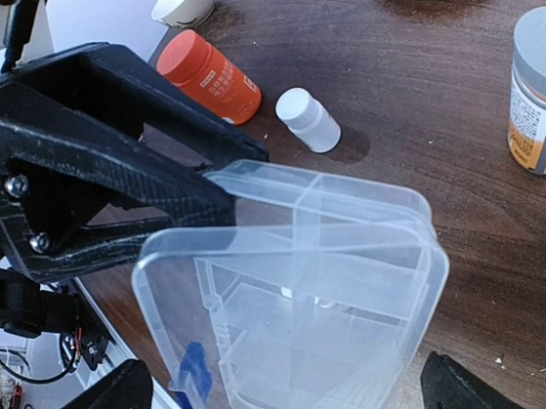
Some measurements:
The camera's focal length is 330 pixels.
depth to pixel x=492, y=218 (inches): 7.6
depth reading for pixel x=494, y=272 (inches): 7.2
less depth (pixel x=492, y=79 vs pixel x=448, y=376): pixel x=448, y=376
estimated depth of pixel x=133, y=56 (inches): 4.2
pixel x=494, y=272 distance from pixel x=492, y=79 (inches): 6.1
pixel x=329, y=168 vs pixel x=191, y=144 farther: pixel x=329, y=168
